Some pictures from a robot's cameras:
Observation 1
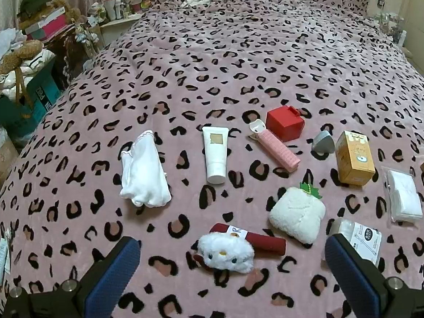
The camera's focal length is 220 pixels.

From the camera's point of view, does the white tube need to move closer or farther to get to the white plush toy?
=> closer
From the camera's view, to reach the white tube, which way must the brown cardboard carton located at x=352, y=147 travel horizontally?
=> left
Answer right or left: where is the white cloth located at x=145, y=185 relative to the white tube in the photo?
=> left
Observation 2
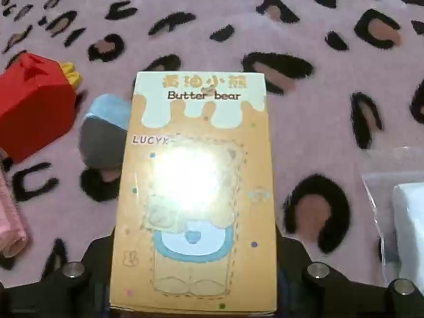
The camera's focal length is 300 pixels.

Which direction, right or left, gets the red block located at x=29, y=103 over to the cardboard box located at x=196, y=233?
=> right
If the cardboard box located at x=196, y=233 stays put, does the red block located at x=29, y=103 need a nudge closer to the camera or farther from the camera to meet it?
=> closer
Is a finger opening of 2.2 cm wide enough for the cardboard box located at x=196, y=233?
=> Nope
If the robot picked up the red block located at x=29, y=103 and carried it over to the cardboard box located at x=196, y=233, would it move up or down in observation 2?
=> down
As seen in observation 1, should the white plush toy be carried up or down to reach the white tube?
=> up
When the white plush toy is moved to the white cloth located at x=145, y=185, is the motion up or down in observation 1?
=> up
